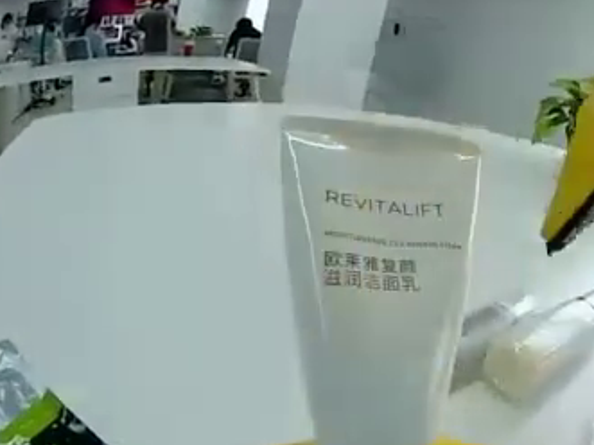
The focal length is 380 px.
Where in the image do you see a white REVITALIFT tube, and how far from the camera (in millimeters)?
(377, 296), 84 millimeters

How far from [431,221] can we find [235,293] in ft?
0.67

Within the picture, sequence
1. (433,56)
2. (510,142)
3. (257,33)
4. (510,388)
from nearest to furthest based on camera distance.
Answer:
(510,388) < (510,142) < (433,56) < (257,33)

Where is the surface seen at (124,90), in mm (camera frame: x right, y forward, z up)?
(-980, 1878, 745)

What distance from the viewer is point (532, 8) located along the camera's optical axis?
2.06m

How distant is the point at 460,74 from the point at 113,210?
9.890ft

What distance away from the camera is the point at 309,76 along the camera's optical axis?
2654 mm

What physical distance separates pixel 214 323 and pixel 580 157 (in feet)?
0.73

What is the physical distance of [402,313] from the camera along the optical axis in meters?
0.08

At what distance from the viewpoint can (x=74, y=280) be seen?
10.15 inches

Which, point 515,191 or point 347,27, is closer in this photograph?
point 515,191

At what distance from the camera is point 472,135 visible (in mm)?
1143

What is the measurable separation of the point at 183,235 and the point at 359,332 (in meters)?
0.28

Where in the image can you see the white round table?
[151, 262]

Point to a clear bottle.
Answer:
(544, 345)

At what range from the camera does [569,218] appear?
0.233ft

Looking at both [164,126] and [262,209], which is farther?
[164,126]

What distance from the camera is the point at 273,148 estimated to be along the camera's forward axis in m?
0.61

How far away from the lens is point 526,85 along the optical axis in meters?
2.22

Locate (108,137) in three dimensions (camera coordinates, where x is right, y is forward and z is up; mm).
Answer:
(-335, 599, 155)
